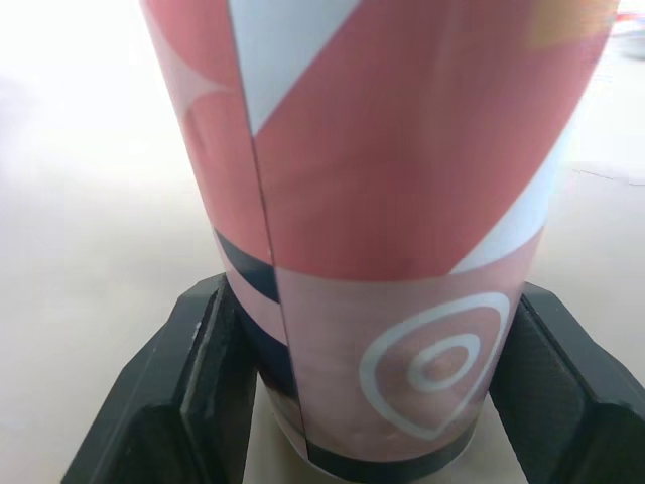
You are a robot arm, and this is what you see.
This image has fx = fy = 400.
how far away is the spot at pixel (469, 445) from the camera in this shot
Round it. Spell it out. eight centimetres
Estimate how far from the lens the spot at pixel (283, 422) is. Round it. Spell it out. eight centimetres
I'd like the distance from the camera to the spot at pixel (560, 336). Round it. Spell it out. six centimetres
